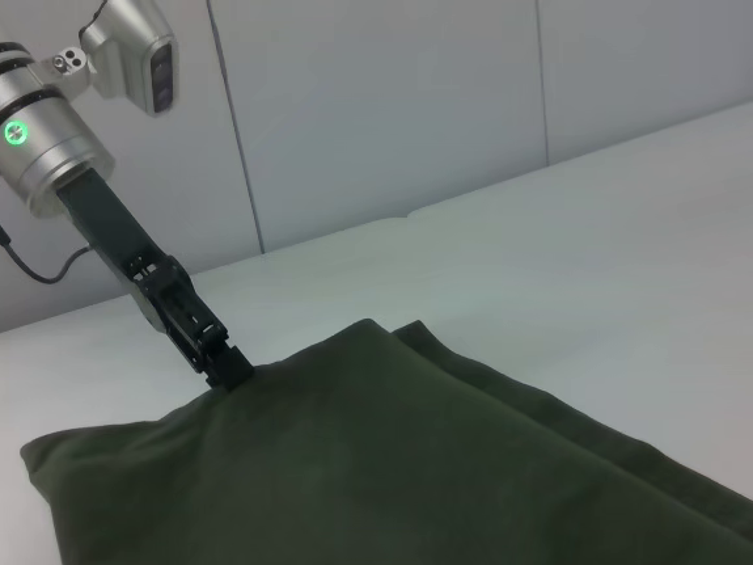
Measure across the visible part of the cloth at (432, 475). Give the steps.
Real size: about 35.2 cm
Edges: (30, 475), (698, 475)
Apparent size = 698 - 30 = 668 px
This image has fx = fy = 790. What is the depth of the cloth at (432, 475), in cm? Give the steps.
Depth = focal length * real size / apparent size = 790 * 35.2 / 668 = 41.6 cm
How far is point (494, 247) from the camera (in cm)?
71.0
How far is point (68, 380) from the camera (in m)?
0.591
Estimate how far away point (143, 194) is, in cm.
77.5
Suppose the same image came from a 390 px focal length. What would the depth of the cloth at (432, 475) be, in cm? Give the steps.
Depth = focal length * real size / apparent size = 390 * 35.2 / 668 = 20.6 cm
